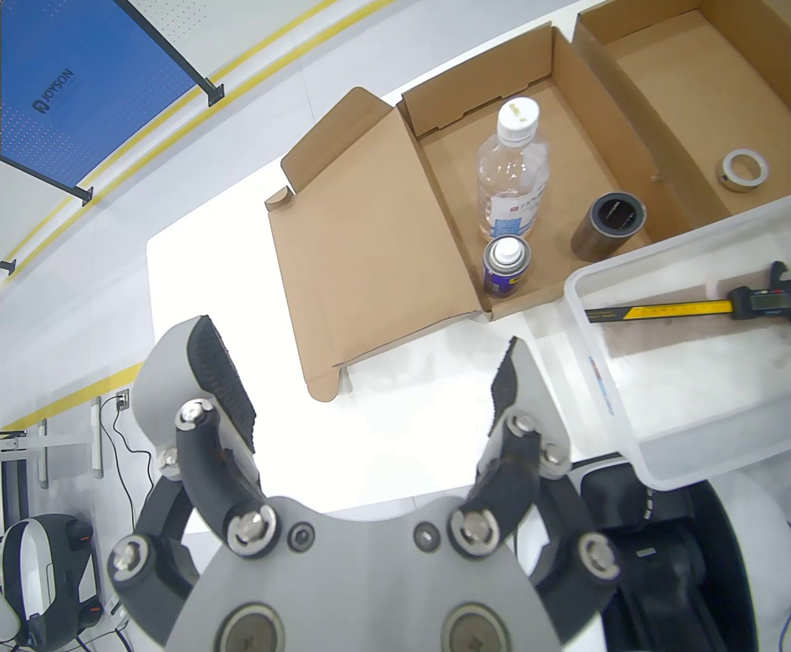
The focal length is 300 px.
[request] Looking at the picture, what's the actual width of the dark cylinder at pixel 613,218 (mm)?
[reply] 48
